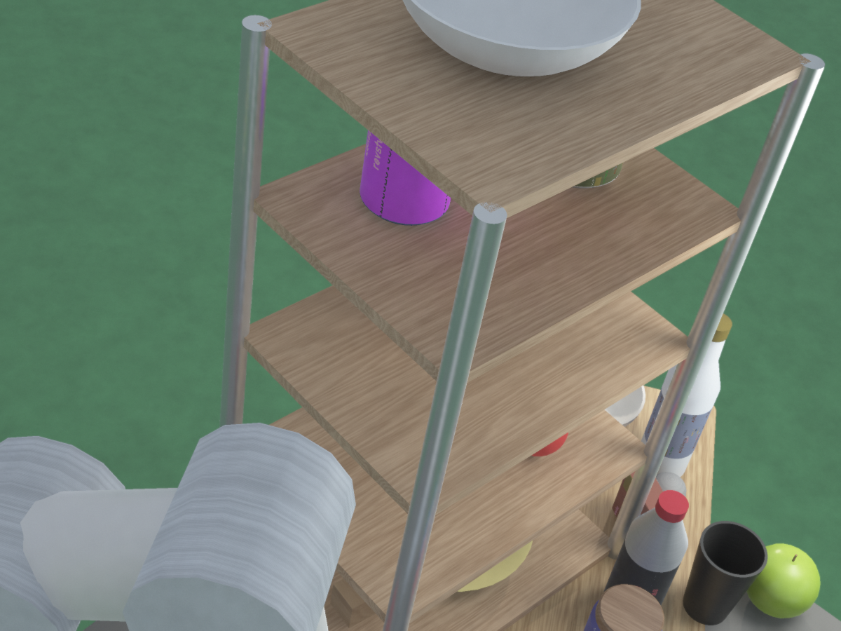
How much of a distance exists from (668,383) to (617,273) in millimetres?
441

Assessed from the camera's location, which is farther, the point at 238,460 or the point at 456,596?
the point at 456,596

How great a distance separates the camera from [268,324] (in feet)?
3.900

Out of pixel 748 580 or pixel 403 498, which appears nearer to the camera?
pixel 403 498

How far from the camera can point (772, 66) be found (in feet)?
3.354

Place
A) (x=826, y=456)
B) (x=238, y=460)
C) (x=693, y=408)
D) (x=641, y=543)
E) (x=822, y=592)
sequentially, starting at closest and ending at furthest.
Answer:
(x=238, y=460) → (x=641, y=543) → (x=693, y=408) → (x=822, y=592) → (x=826, y=456)

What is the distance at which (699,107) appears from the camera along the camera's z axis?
38.06 inches

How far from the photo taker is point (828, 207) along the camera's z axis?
3283mm

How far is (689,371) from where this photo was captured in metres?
1.260

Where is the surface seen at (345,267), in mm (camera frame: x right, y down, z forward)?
(-58, -37, 1024)

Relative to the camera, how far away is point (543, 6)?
1.021 meters

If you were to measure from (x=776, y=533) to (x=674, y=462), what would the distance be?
1.075m

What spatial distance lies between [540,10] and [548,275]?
0.203 m

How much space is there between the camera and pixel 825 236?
3195 mm

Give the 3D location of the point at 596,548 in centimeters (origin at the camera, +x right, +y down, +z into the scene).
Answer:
(19.2, 25.3, 145.6)

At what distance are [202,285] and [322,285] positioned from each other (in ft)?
0.820

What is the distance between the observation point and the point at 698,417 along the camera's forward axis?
1.482 m
